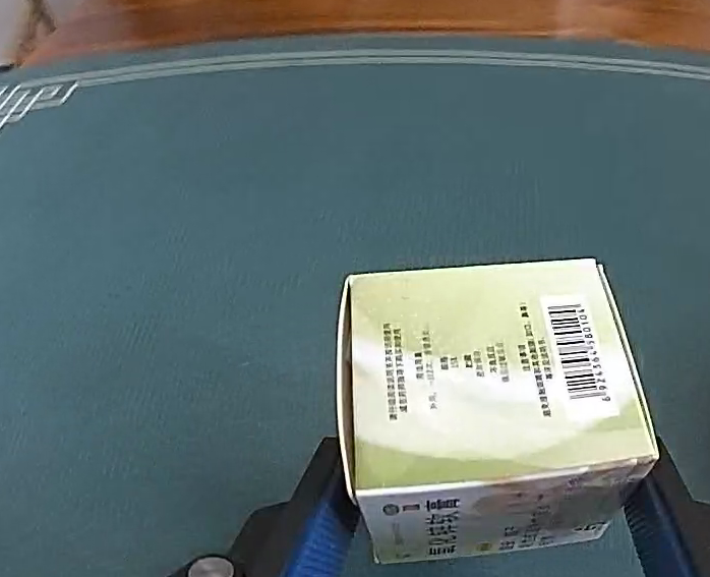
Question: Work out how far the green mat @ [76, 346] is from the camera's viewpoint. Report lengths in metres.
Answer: 0.224 meters or so.

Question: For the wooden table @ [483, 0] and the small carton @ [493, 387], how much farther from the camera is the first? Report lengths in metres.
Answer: Approximately 0.361 meters.

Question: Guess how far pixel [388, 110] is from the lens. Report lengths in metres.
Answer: I'd estimate 0.329 meters.

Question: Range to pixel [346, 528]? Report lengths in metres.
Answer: Estimated at 0.106 meters.

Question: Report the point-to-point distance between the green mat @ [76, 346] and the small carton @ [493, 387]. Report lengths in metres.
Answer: Approximately 0.183 meters.

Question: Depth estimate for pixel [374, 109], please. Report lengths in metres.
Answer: Roughly 0.329 meters from the viewpoint.

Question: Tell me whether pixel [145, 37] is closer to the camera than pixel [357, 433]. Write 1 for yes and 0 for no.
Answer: 0

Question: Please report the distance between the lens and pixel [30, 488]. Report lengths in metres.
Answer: Maybe 0.183 meters.

